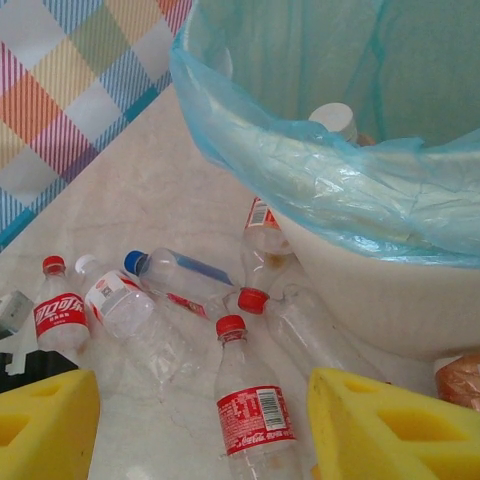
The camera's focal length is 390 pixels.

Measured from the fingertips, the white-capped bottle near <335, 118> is 223 millimeters away.
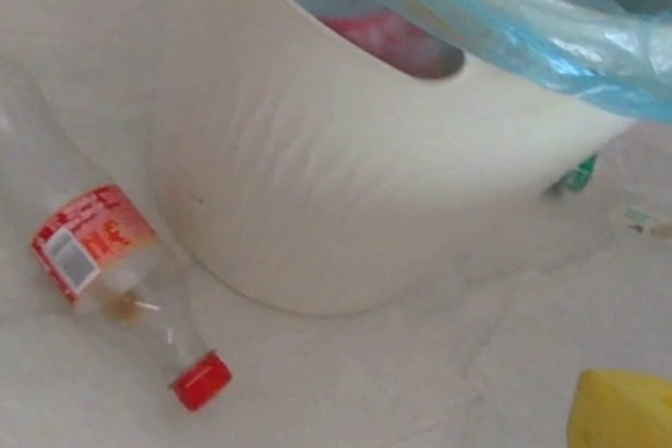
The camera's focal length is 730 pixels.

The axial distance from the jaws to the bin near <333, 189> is 217 millimeters.
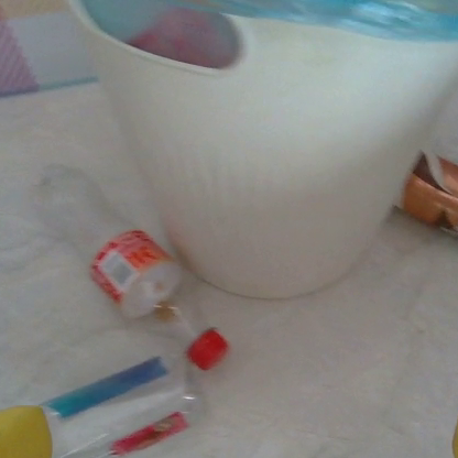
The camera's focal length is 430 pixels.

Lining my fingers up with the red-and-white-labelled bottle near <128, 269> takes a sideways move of 95 millimeters to the left.
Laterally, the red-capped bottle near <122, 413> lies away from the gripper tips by 88 millimeters to the left.
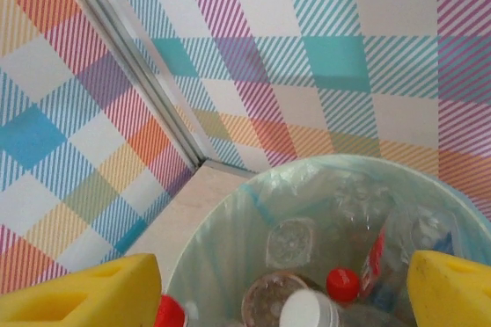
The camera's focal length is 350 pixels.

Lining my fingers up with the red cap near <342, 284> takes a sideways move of 58 millimeters to the right.
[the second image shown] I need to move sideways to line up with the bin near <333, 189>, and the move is 26 millimeters to the right.
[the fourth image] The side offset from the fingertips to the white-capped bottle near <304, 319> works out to 16 millimeters to the right.
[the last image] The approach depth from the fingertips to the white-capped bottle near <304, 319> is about 91 millimeters.
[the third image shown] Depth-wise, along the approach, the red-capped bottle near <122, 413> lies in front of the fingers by 158 millimeters.
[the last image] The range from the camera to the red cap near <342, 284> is 319 millimeters.
